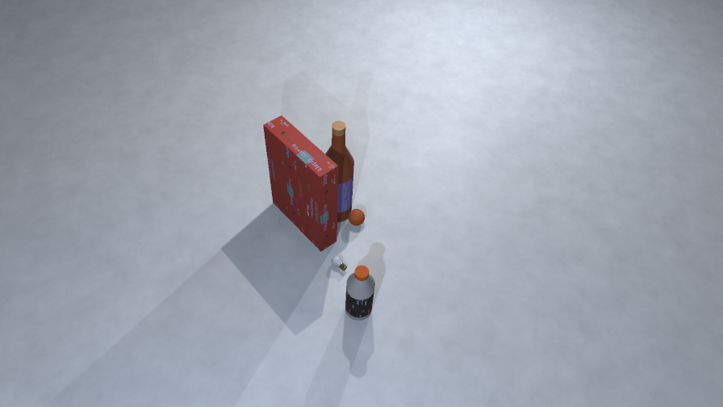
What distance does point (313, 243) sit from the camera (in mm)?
1340

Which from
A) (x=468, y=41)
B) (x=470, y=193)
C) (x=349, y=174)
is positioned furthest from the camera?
(x=468, y=41)

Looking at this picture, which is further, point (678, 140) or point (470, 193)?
point (678, 140)

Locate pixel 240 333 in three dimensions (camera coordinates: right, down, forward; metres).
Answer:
(-0.264, 0.284, 1.187)

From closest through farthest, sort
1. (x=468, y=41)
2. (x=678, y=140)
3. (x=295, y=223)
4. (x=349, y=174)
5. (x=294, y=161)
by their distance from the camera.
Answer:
(x=294, y=161) < (x=349, y=174) < (x=295, y=223) < (x=678, y=140) < (x=468, y=41)

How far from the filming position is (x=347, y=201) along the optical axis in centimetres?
133.7

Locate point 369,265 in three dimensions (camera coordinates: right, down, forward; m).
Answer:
(0.021, 0.150, 1.313)

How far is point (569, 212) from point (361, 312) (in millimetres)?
649

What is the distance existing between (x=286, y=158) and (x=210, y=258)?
32.1 cm

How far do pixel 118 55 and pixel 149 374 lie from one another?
1.117 m

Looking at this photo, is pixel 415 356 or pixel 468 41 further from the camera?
pixel 468 41

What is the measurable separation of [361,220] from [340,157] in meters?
0.208

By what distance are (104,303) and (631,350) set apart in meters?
1.183

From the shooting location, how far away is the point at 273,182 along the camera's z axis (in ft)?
4.398

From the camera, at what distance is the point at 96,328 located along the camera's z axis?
1.178 meters

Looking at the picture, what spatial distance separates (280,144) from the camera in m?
1.183

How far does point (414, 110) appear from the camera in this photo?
65.82 inches

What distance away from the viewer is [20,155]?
58.19 inches

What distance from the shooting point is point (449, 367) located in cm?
116.2

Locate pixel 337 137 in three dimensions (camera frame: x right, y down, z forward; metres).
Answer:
(-0.052, -0.144, 1.186)

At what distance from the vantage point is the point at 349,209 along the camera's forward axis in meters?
1.377

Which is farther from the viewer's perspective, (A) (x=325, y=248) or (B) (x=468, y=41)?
(B) (x=468, y=41)

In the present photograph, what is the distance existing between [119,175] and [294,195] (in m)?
0.527
